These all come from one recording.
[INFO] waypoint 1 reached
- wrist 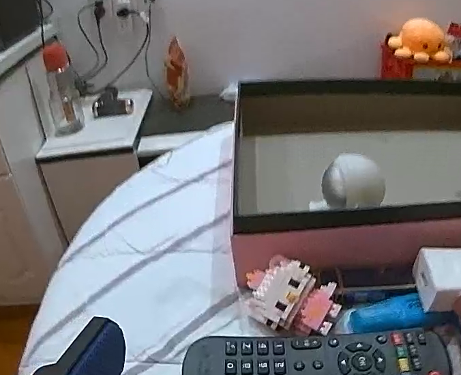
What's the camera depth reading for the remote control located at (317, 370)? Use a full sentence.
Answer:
The camera depth at the remote control located at (317, 370) is 208 millimetres.
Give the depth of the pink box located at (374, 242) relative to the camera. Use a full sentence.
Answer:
The depth of the pink box located at (374, 242) is 263 millimetres.
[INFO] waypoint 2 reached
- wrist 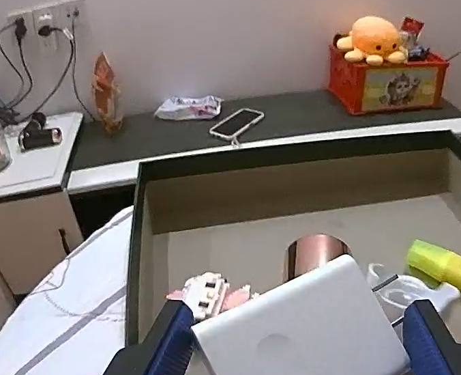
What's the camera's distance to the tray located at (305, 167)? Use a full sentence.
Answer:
The camera sees the tray located at (305, 167) at a depth of 350 millimetres.
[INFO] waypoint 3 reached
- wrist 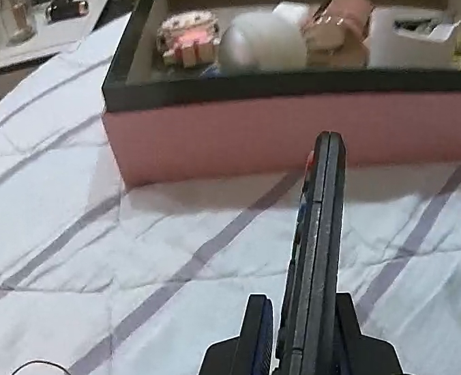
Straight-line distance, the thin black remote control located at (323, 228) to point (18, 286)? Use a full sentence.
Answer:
The actual distance between the thin black remote control located at (323, 228) and point (18, 286) is close to 144 millimetres.
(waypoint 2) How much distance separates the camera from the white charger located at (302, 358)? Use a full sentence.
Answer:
The z-distance from the camera to the white charger located at (302, 358) is 95 millimetres.
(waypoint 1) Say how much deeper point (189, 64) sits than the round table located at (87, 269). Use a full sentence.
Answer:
The depth of point (189, 64) exceeds that of the round table located at (87, 269) by 1065 millimetres.
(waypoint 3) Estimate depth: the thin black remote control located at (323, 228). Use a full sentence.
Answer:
The distance from the camera to the thin black remote control located at (323, 228) is 122 millimetres.
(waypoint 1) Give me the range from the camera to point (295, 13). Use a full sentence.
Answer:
Point (295, 13) appears at a camera distance of 1288 millimetres.
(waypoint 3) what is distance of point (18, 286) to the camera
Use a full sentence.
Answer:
Looking through the camera, point (18, 286) is about 177 millimetres away.
